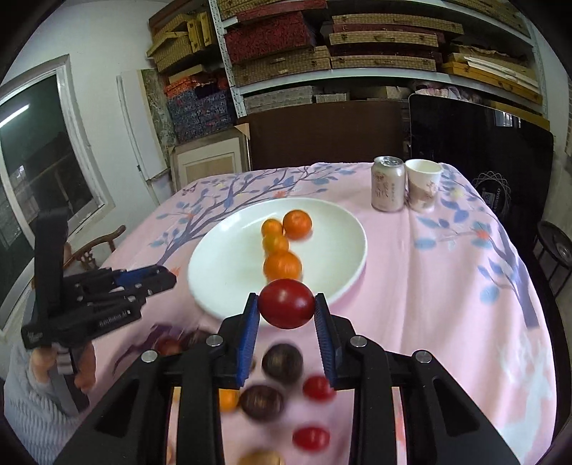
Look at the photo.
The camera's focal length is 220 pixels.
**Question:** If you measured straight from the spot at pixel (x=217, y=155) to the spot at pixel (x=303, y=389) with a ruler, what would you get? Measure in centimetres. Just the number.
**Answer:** 130.7

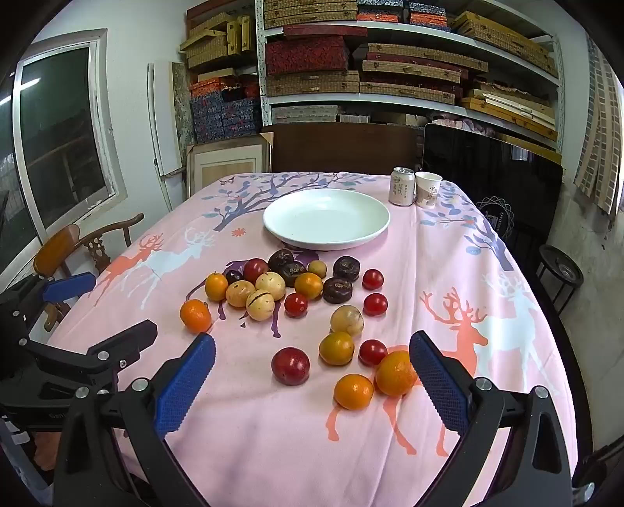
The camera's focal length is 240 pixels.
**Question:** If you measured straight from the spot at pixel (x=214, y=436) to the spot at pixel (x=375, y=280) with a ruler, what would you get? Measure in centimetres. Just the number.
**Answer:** 28.3

